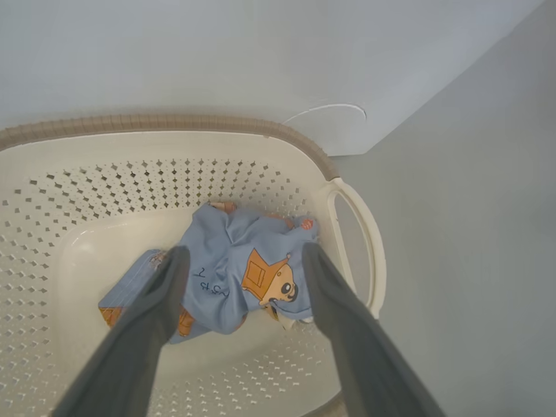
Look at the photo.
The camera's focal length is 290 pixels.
> i need the depth for the spot at pixel (251, 194)
Reply in plain English.
Looks like 308 millimeters.
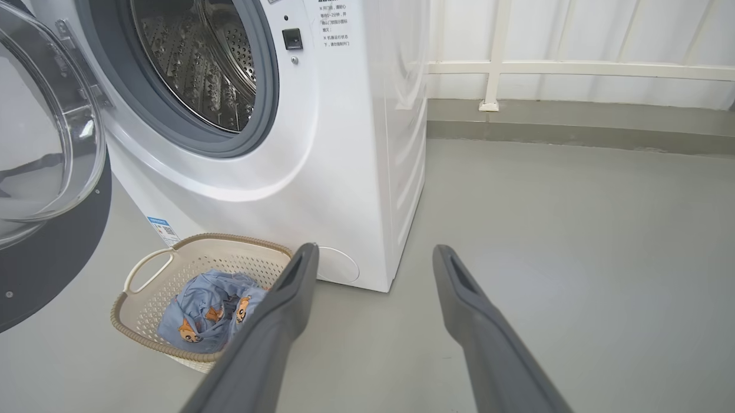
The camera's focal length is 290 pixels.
> i need the depth for the spot at pixel (304, 233)
Reply in plain English.
Looks like 516 millimeters.
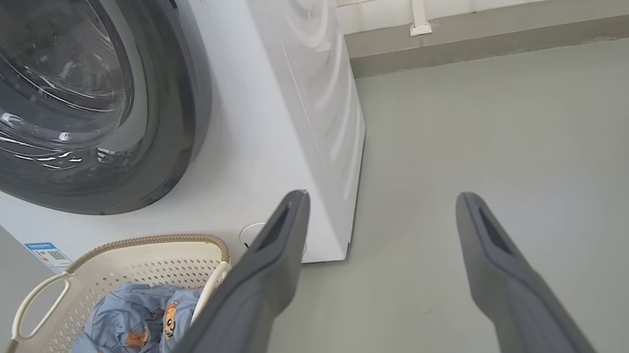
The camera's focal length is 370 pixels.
> i need the depth for the spot at pixel (342, 200)
Reply in plain English.
Looks like 640 millimeters.
